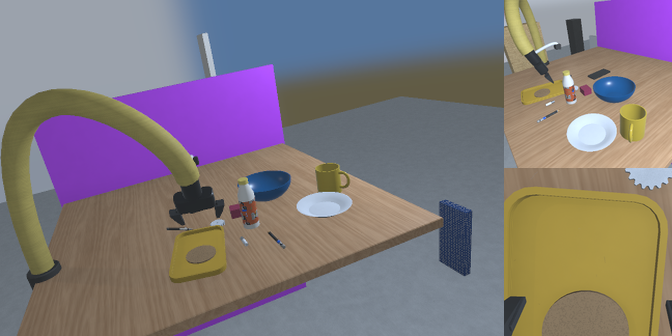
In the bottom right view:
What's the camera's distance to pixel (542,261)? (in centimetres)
23.4
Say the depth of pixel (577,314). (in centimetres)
23.5
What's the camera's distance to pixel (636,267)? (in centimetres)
22.3
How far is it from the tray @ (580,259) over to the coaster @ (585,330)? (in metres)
0.071
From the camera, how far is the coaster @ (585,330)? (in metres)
0.237
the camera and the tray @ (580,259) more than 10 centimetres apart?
Yes.
